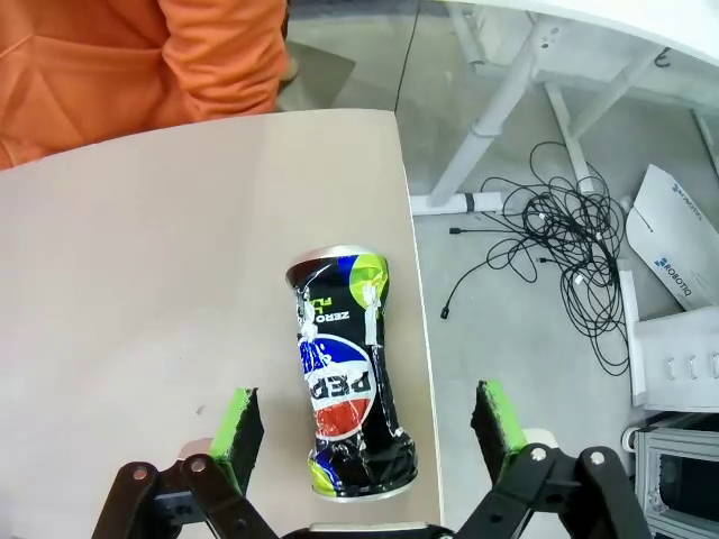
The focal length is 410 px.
Prompt: From where this photo was taken, how far away is the dark can at (343,373)?
Options: 105 millimeters | 65 millimeters | 269 millimeters | 168 millimeters
Response: 168 millimeters

Prompt: What distance separates the surface at (640,179) from the dark can at (343,373)?
Options: 1592 millimeters | 3420 millimeters | 7343 millimeters
Response: 1592 millimeters

Prompt: Depth of the surface at (640,179) from the viewer?
Options: 619 millimeters | 1255 millimeters
Response: 1255 millimeters

Prompt: For this image, is the camera closer to the surface at (185,250) or not, when compared with the surface at (531,328)?
Options: Yes | No
Response: Yes

